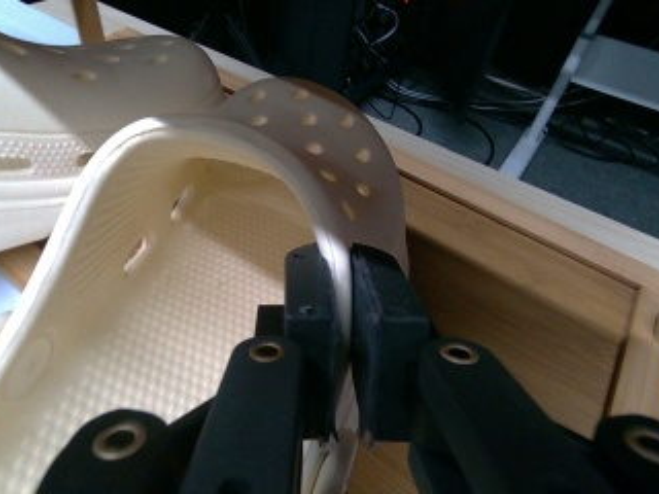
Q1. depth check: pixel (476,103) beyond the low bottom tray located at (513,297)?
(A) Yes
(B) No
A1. (A)

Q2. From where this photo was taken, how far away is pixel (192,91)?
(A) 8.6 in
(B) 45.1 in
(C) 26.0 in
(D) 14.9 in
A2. (A)

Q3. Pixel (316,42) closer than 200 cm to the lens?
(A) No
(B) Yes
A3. (B)

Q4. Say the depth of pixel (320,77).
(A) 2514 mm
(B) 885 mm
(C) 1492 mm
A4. (C)

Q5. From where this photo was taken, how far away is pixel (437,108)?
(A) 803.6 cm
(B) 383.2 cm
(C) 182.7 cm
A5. (C)

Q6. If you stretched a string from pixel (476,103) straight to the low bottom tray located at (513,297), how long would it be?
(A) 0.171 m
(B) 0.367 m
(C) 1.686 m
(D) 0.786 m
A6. (C)

